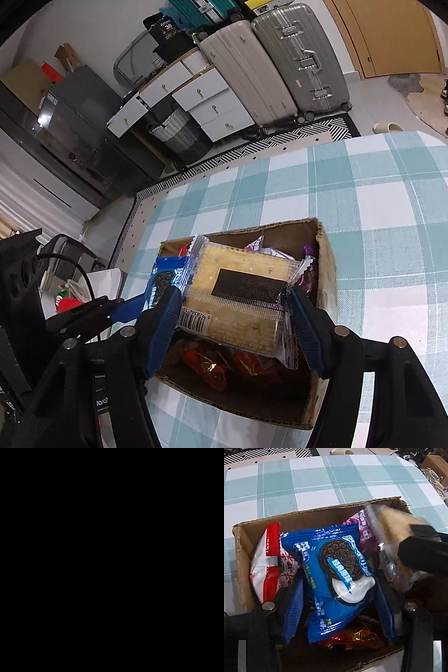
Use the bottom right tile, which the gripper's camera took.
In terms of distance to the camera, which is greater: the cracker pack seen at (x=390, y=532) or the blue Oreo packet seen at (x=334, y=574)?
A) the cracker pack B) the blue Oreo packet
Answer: A) the cracker pack
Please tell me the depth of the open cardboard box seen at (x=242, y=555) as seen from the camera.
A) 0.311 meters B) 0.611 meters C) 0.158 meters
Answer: C) 0.158 meters
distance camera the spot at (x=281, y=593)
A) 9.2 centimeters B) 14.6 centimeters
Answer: A) 9.2 centimeters
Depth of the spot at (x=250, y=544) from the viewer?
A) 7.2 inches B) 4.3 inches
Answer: A) 7.2 inches
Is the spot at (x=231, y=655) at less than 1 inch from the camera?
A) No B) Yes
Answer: A) No
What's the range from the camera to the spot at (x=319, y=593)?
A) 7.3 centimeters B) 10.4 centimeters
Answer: B) 10.4 centimeters
